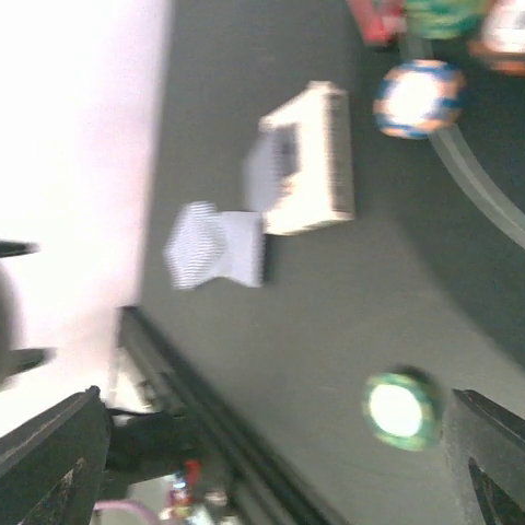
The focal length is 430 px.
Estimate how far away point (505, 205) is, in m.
0.20
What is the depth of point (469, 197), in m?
0.21
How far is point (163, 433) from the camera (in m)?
0.43
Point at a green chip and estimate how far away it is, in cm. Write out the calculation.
Location: (398, 410)
Edges: (403, 366), (403, 450)
Size in pixels = 450 - 366 = 84 px
Actual size: about 4.4 cm
Distance = focal length * actual size / size in pixels = 430 * 4.4 / 84 = 22.5 cm
